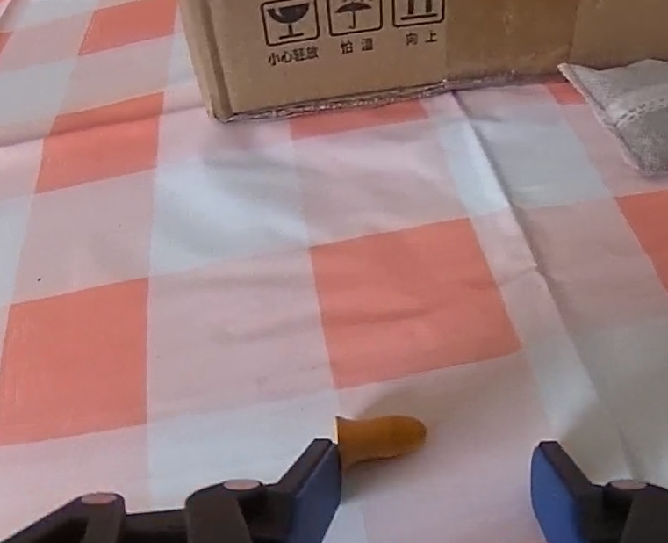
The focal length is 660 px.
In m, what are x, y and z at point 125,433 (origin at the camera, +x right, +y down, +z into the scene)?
(-0.060, 0.045, 0.175)

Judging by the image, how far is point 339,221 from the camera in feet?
0.717

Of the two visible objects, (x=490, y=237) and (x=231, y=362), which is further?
(x=490, y=237)

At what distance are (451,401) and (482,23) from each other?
0.148 meters

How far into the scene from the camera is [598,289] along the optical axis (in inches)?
7.49

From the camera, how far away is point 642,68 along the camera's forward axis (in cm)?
24.2

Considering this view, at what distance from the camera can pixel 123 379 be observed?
187 millimetres

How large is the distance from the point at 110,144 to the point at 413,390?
16.7 centimetres

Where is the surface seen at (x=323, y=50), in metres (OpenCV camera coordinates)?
(-0.006, -0.083, 0.237)

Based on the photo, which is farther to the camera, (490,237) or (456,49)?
(456,49)

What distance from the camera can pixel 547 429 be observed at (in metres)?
0.161

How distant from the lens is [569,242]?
0.203 m

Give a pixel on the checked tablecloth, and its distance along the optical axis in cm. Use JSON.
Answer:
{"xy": [412, 273], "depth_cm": 20.1}

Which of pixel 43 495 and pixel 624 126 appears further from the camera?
pixel 624 126

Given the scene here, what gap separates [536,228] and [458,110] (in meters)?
0.069

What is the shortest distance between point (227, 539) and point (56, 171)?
21.3 cm

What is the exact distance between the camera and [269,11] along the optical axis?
0.221 meters

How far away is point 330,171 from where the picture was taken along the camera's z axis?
0.773 ft
